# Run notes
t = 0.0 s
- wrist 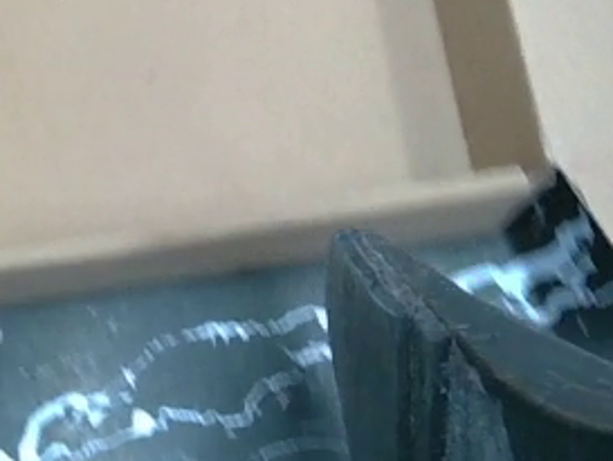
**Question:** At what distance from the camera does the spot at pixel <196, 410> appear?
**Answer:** The depth is 284 millimeters.

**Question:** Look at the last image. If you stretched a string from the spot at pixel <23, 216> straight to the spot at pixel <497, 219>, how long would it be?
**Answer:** It's about 155 millimeters.

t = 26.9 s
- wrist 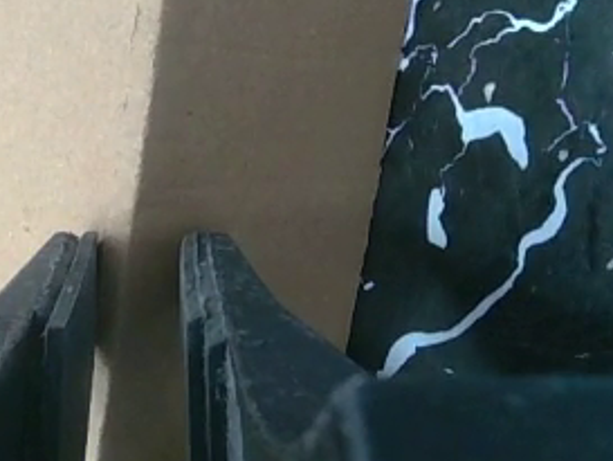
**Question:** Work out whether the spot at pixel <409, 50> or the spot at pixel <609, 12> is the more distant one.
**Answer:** The spot at pixel <409, 50> is further.

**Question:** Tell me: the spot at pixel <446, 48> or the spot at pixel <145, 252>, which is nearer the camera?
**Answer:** The spot at pixel <145, 252>, it seems.

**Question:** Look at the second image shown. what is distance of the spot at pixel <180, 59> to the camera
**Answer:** 134 millimeters or so.

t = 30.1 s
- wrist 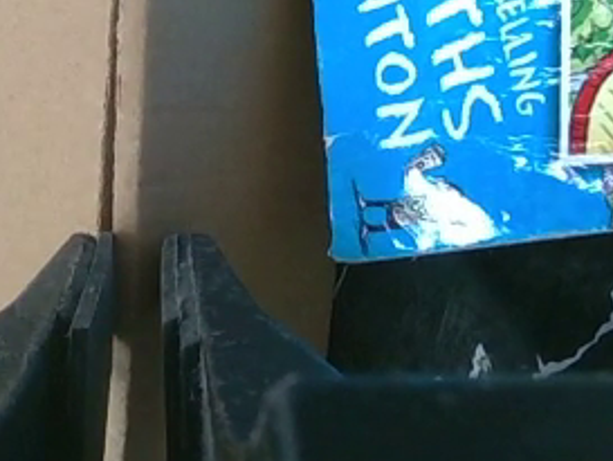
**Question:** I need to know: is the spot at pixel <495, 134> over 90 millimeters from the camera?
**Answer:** yes

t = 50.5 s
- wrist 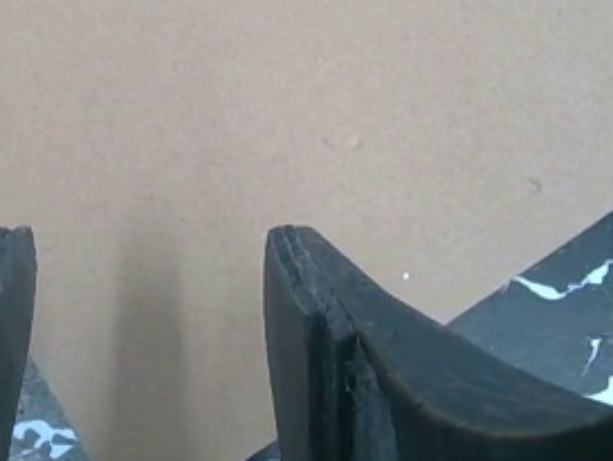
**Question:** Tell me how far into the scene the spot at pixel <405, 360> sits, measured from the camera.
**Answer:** It's about 88 millimeters away.

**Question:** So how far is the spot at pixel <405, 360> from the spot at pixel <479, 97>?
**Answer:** Roughly 140 millimeters in a straight line.

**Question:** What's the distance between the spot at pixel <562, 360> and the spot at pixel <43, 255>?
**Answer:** Best guess: 152 millimeters.

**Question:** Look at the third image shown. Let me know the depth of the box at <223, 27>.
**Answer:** That's 151 millimeters.

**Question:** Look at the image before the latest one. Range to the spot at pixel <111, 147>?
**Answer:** Maybe 145 millimeters.

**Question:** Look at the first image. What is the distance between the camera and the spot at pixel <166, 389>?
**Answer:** Roughly 285 millimeters.

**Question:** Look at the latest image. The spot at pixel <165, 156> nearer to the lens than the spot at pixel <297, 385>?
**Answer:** no

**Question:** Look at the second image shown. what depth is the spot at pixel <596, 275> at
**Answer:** 153 millimeters or so.

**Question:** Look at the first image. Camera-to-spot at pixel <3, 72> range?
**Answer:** I'd say 307 millimeters.

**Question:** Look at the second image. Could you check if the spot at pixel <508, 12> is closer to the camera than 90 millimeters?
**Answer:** no

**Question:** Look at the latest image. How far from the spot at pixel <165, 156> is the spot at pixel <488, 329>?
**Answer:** 114 millimeters

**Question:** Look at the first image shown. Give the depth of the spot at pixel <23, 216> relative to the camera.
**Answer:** 296 millimeters or so.

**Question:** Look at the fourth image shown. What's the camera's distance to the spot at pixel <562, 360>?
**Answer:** It's roughly 267 millimeters from the lens.

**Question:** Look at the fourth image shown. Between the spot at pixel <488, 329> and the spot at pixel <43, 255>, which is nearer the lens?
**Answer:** The spot at pixel <43, 255> is the nearer one.

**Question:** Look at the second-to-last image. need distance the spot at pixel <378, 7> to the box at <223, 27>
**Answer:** approx 27 millimeters

